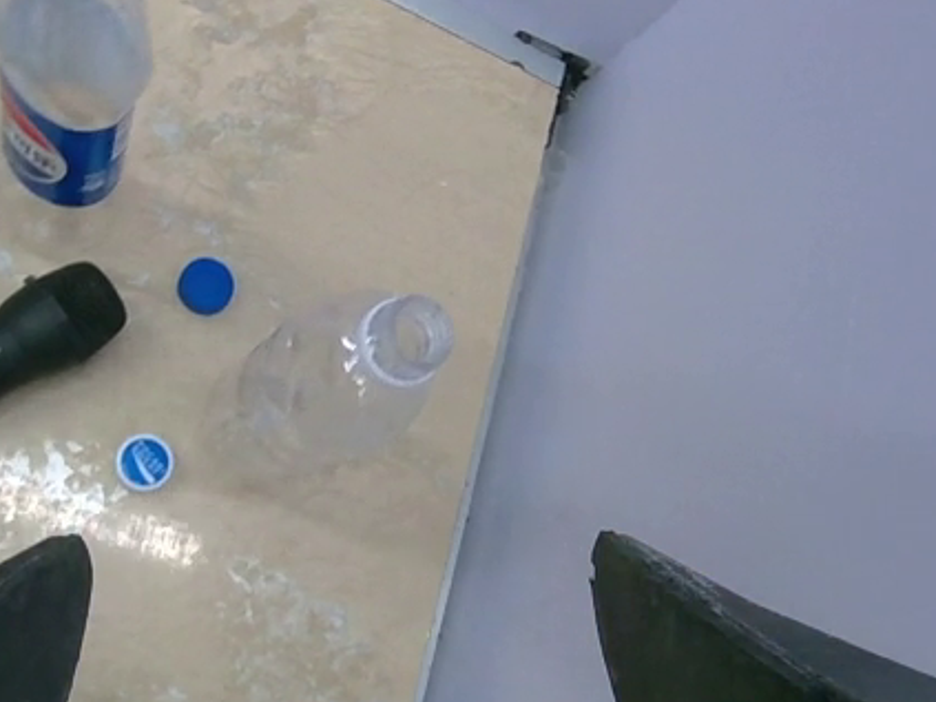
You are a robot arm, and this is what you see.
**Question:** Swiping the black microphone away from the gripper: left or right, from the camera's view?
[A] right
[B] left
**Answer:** B

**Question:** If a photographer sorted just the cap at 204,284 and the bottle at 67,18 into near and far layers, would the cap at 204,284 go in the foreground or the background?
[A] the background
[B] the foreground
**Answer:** A

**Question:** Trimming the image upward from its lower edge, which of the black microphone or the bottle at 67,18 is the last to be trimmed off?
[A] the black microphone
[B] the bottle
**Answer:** B

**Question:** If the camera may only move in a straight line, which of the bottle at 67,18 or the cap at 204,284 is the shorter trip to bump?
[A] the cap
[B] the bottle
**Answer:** B

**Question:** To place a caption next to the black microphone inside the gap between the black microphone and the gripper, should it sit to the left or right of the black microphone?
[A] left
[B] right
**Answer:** B

